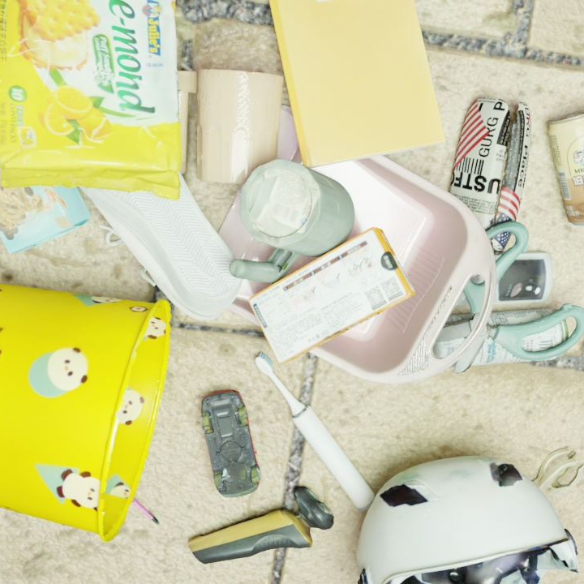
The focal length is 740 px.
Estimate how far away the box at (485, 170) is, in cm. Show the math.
Edge pixels: (502, 99), (481, 223)
True span ≈ 13.4 cm
Apparent span = √((502 − 481)² + (223 − 99)²) = 126 px
Distance = focal length × true span / apparent span = 740 × 13.4 / 126 = 78.7 cm
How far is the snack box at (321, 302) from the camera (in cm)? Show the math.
Edge pixels: (262, 330), (396, 259)
True span ≈ 14.9 cm
Apparent span = √((396 − 262)² + (330 − 259)²) = 152 px
Distance = focal length × true span / apparent span = 740 × 14.9 / 152 = 72.5 cm
